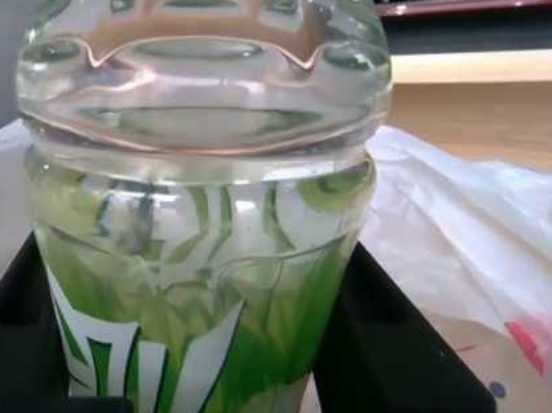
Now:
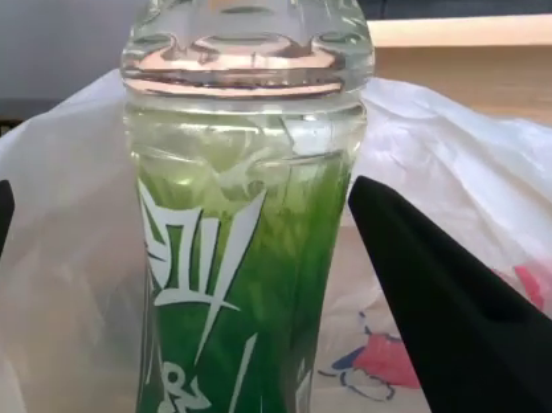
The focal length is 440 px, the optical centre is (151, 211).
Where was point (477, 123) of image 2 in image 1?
[452, 164]
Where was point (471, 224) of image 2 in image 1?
[455, 275]
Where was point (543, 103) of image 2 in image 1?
[510, 143]
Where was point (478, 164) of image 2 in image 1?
[457, 209]
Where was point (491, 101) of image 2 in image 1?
[460, 140]
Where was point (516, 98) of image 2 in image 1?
[484, 138]
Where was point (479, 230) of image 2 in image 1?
[464, 282]
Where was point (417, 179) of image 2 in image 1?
[393, 225]
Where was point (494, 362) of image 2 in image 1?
on the gripper
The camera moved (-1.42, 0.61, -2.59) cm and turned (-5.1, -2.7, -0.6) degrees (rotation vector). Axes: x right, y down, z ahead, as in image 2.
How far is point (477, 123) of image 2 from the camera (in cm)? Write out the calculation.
In image 1: (452, 164)
Lens distortion: small
Corrected for the turn = (452, 164) rotated by (5.1, 2.7, 0.6) degrees = (489, 125)
Disparity in x = 489 − 477 = 12 px
Pixels from centre = 489 − 151 = 338 px
Depth = (focal length × move right − pixels from centre × move ahead) ÷ disparity = (440 × (-1.42) − 338 × (-2.59)) ÷ 12 = (-624.8 − (-875.42)) ÷ 12 = 250.62 ÷ 12 = 20.9 cm
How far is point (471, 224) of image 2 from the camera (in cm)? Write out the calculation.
In image 1: (455, 275)
Lens distortion: small
Corrected for the turn = (455, 275) rotated by (5.1, 2.7, 0.6) degrees = (483, 240)
Disparity in y = 240 − 224 = 16 px
Pixels from centre = 240 − 211 = 29 px
Depth = (focal length × move down − pixels from centre × move ahead) ÷ disparity = (440 × 0.61 − 29 × (-2.59)) ÷ 16 = (268.4 − (-75.11)) ÷ 16 = 343.51 ÷ 16 = 21.5 cm
